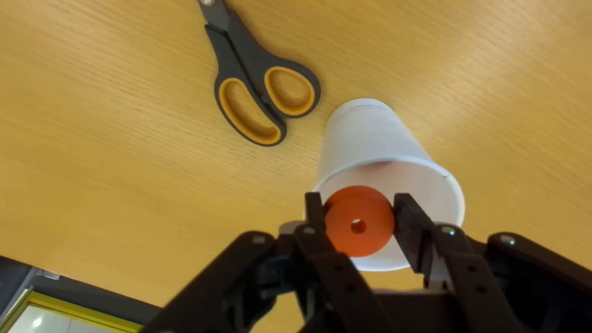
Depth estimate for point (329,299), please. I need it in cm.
8.5 centimeters
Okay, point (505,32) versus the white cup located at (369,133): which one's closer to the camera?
the white cup located at (369,133)
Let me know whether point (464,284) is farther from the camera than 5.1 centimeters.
yes
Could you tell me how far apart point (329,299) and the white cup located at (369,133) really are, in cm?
12.7 centimeters
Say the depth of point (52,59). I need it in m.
0.254 meters
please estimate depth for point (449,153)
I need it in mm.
286 millimeters
